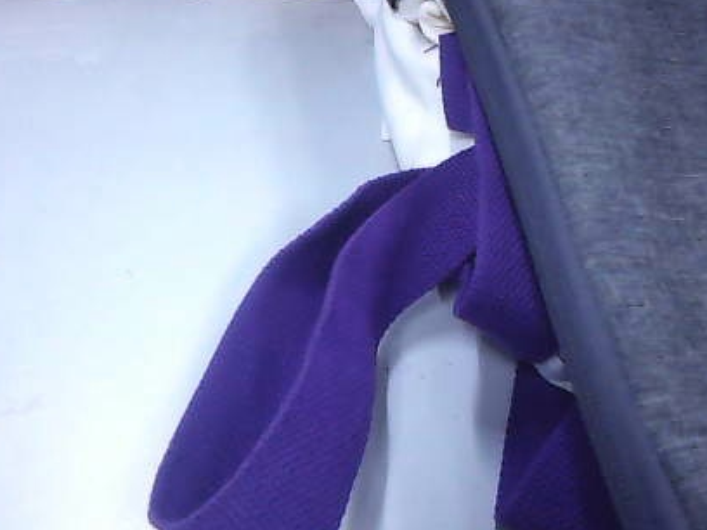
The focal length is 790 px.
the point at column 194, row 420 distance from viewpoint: 24 centimeters
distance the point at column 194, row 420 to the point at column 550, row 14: 17 centimeters
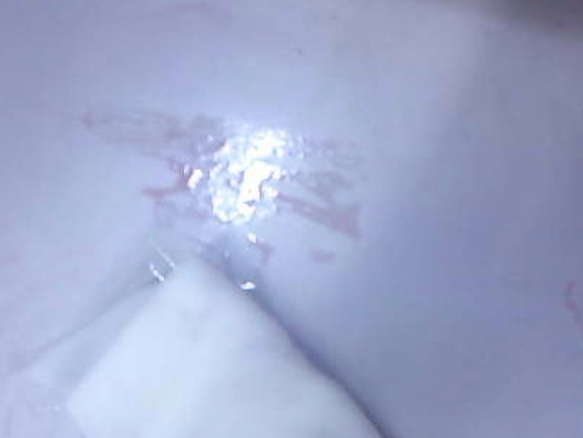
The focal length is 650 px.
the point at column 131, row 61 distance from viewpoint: 17 centimeters
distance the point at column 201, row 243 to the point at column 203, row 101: 4 centimeters
